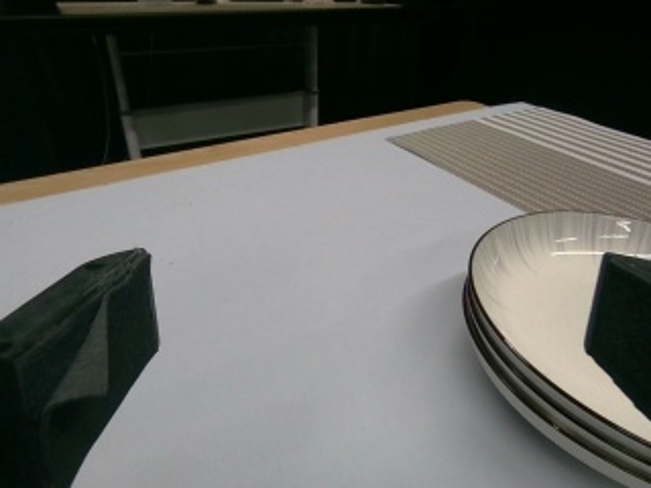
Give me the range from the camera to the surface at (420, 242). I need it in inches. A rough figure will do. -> The camera is 13 inches from the surface at (420, 242).
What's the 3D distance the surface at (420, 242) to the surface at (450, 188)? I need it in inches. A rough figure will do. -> It comes to 4 inches.
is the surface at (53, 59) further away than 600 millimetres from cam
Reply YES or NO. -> YES.
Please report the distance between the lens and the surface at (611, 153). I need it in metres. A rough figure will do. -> Roughly 0.50 metres.
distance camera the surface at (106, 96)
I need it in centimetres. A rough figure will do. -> Depth: 152 centimetres.
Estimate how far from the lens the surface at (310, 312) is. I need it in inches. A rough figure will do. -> 11 inches.
